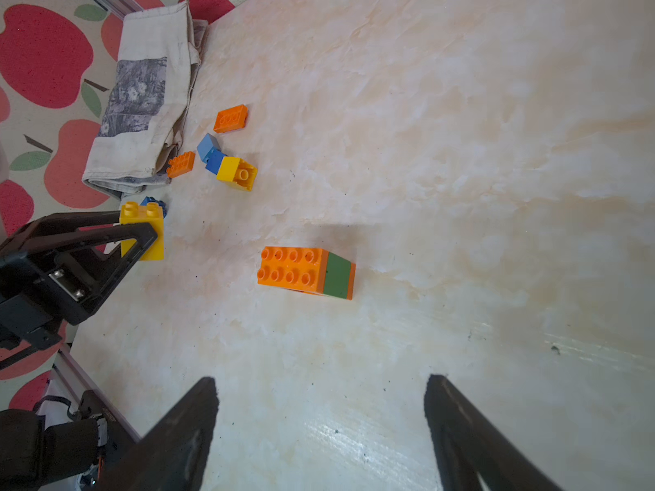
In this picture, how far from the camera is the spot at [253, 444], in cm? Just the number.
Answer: 27
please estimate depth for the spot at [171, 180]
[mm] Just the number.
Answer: 498
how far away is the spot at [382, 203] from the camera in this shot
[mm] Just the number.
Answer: 259
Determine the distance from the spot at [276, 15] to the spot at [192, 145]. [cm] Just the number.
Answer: 25
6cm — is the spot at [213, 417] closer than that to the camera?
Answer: No
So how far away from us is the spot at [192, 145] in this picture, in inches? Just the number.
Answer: 19
